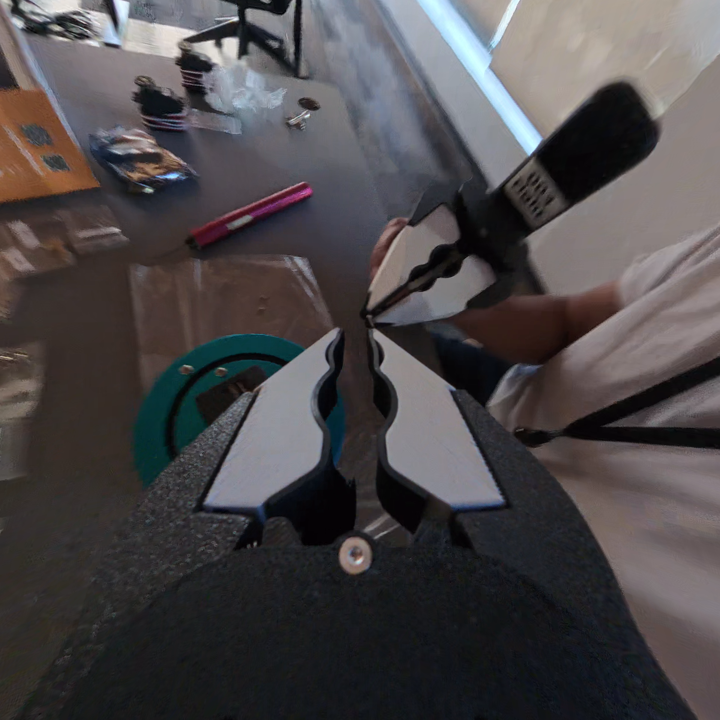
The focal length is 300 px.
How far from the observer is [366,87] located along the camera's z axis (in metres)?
2.10

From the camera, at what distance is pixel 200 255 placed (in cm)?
31.7

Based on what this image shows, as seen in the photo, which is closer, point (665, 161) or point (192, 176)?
point (192, 176)

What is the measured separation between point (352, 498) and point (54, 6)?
10.237 ft

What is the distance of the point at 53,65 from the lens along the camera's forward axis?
39.2 cm

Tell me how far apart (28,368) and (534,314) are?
497mm

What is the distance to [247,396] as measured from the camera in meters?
0.09

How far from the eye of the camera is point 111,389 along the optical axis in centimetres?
24.3

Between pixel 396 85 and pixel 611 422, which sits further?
pixel 396 85

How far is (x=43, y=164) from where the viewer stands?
0.928 ft

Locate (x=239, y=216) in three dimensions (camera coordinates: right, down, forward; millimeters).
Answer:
(-133, -158, 332)

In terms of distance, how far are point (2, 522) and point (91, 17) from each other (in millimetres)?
2904

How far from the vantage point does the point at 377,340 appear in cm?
12.3

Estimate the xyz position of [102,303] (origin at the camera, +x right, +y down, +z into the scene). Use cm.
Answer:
(-23.1, -5.1, 27.1)

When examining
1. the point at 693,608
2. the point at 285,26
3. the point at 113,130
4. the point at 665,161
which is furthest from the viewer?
the point at 285,26

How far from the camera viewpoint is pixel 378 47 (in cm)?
243.5

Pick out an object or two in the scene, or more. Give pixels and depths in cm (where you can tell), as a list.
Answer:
- teal ring-shaped disc [163,413]
- clear plastic bag [226,303]
- orange box [35,148]: 27.2 cm
- dark foil bag [140,159]: 33.3 cm

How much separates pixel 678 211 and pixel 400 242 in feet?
4.75
